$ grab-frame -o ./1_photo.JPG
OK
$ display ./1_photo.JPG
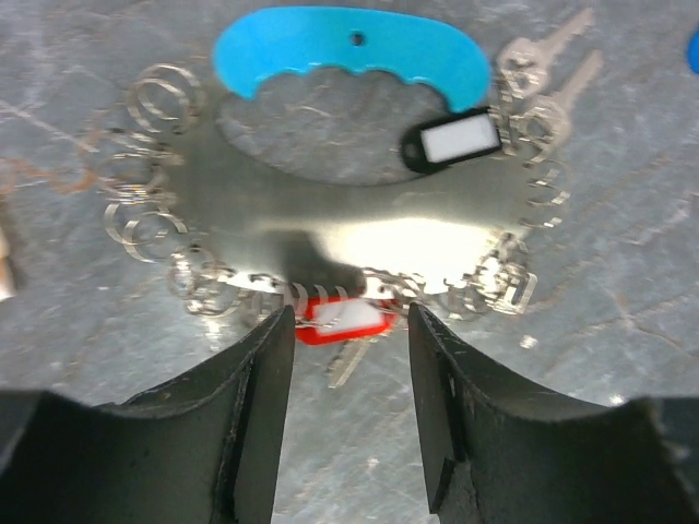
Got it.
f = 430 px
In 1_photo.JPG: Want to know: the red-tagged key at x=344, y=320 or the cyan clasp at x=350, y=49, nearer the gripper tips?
It's the red-tagged key that's closer.

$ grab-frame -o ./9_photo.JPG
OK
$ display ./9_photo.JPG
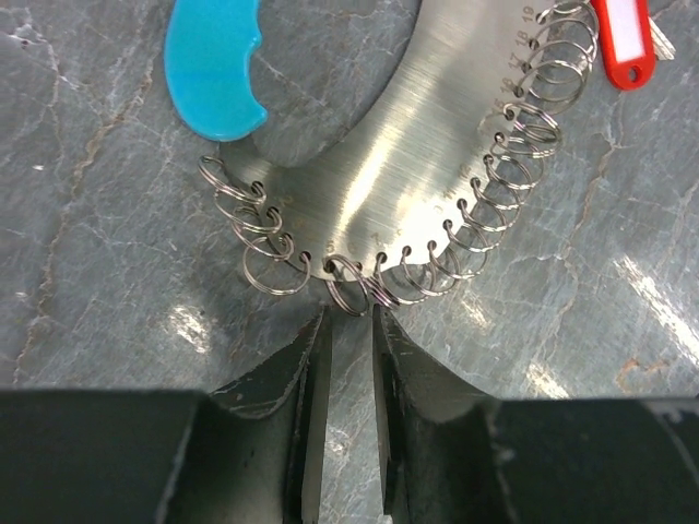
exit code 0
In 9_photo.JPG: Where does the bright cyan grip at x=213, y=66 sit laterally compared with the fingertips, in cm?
Just about 4.4 cm to the left.

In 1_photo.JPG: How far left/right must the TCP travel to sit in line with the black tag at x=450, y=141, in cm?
Roughly 4.5 cm to the right.

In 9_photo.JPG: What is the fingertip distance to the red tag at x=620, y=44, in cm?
I'd put it at 15.2 cm.

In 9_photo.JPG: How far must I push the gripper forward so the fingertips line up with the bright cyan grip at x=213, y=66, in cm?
5.4 cm forward.

